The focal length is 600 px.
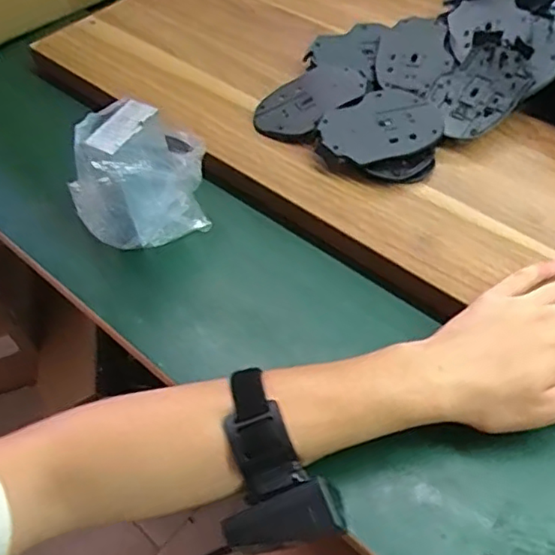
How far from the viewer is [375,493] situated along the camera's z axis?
0.39 m

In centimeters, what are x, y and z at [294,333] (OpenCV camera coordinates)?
(1.3, 4.4, 46.7)

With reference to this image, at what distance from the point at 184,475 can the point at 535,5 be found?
23.65 inches

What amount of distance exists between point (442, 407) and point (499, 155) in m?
0.28

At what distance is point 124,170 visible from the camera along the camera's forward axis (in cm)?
43.0

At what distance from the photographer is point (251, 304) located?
0.49 meters

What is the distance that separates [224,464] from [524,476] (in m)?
0.20

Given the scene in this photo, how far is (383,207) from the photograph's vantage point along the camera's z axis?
506 mm

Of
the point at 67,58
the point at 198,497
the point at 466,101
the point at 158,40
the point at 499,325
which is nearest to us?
the point at 198,497

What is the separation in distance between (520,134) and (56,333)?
90.2 cm

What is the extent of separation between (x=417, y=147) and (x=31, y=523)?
0.42m

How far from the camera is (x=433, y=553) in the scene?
1.188ft

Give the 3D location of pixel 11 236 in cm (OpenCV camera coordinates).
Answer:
(-23.0, -3.5, 51.1)

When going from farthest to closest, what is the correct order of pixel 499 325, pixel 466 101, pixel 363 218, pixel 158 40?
pixel 158 40 > pixel 466 101 > pixel 363 218 > pixel 499 325

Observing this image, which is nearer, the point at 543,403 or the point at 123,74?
the point at 543,403

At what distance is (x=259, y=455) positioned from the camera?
0.35 metres

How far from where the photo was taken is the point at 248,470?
0.36m

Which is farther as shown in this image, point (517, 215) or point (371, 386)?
point (517, 215)

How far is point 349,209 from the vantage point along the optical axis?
0.50 m

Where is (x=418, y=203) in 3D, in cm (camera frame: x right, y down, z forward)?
(12.0, -6.3, 51.2)

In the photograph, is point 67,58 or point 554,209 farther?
point 67,58

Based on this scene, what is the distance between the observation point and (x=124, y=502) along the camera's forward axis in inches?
13.73

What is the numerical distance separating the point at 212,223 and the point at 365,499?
27.2 cm
